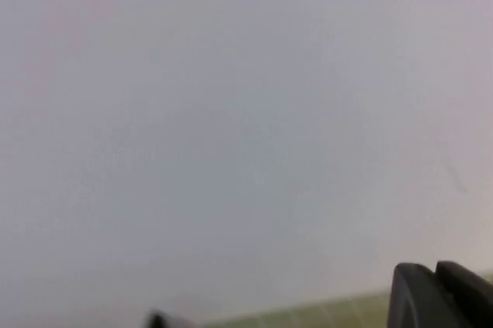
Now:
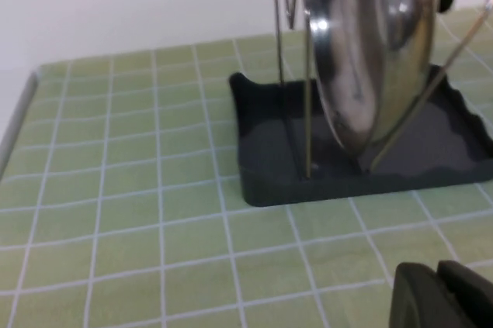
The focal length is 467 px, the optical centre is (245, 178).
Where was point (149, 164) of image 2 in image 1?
out of view
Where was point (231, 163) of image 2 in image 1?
out of view
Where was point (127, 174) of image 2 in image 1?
out of view
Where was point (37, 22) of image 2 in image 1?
out of view
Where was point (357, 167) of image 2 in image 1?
out of view
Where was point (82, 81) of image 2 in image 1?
out of view
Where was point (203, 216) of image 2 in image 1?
out of view
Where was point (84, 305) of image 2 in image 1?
out of view
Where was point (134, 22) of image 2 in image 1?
out of view
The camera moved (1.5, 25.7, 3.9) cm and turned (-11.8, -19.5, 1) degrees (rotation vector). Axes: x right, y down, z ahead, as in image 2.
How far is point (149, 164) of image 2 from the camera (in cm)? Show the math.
Match in image 1: out of view, so can't triangulate
Estimated depth ≈ 42.8 cm
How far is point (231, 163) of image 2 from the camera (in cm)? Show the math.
Match in image 1: out of view, so can't triangulate
Estimated depth ≈ 42.1 cm
